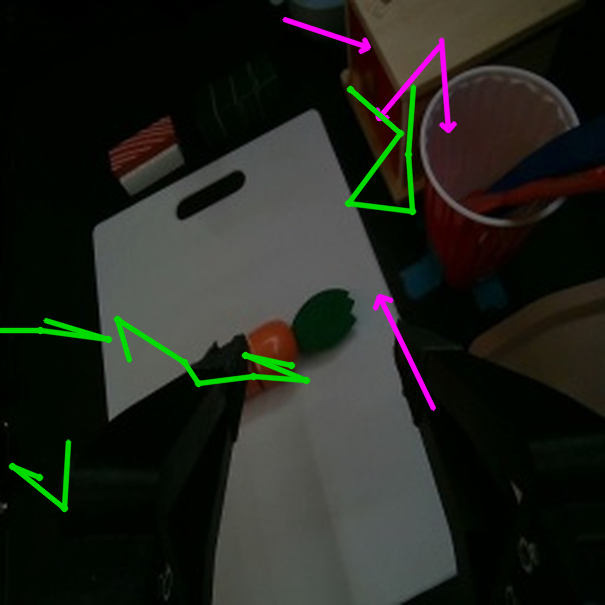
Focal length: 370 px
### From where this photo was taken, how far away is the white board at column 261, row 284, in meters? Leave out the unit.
0.354

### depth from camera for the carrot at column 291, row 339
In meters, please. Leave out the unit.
0.297

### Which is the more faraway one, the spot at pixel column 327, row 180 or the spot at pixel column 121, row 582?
spot at pixel column 327, row 180

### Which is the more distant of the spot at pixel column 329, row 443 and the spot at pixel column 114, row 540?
spot at pixel column 329, row 443

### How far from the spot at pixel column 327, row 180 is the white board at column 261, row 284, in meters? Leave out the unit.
0.109

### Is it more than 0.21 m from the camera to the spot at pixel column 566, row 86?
yep

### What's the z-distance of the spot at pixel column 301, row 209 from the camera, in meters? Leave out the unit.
0.378

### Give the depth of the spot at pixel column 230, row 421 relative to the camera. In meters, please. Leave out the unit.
0.123

